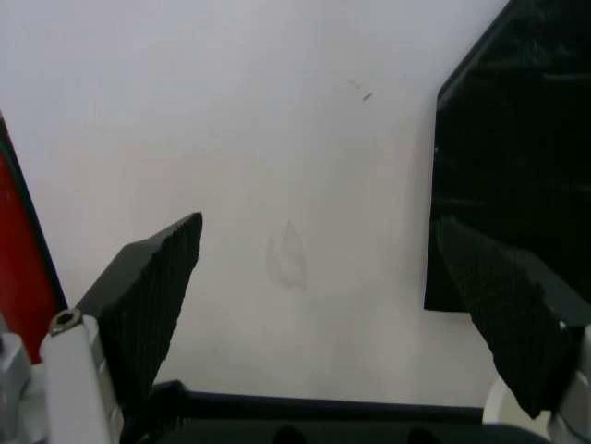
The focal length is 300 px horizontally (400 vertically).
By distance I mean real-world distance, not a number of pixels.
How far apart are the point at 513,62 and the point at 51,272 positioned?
73.9 cm

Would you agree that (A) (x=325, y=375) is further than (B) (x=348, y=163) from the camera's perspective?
Yes

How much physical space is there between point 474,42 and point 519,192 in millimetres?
146

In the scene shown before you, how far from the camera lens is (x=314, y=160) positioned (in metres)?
0.415

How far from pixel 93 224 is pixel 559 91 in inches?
25.53

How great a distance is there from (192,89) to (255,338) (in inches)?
12.46

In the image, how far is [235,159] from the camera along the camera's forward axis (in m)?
0.428

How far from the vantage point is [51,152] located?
0.458m

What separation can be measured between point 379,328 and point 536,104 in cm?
30.3

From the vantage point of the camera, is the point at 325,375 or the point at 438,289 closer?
the point at 438,289

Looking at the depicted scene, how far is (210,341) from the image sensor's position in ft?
1.756

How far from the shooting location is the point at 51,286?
54.6cm

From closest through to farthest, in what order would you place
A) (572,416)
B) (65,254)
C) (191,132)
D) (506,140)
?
(572,416)
(506,140)
(191,132)
(65,254)

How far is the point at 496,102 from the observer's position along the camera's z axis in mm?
336

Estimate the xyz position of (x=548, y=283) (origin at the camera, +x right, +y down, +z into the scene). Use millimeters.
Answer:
(68, 12, 79)

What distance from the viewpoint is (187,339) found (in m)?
0.539

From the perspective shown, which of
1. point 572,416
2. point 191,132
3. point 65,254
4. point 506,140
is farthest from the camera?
point 65,254

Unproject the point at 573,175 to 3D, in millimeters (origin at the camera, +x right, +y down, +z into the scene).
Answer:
(322, -42, 342)

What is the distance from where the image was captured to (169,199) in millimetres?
459

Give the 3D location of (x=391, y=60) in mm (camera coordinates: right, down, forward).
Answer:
(119, -150, 367)

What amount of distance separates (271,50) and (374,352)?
0.385 meters

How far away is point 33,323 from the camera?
1.837ft

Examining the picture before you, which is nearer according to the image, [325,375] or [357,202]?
[357,202]
